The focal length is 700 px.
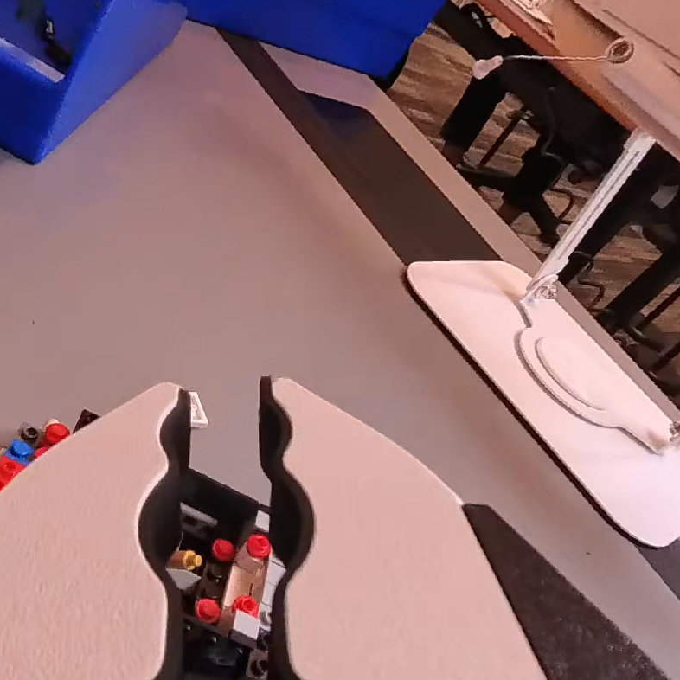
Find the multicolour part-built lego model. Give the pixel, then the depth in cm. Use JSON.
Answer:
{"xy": [228, 583], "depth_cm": 20.9}

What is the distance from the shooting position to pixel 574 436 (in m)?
0.437

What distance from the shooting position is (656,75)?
0.399 meters

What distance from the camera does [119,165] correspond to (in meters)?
0.383

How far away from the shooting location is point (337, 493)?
3.81 inches

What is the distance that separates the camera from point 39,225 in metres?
0.308

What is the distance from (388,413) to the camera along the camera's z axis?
13.93 inches
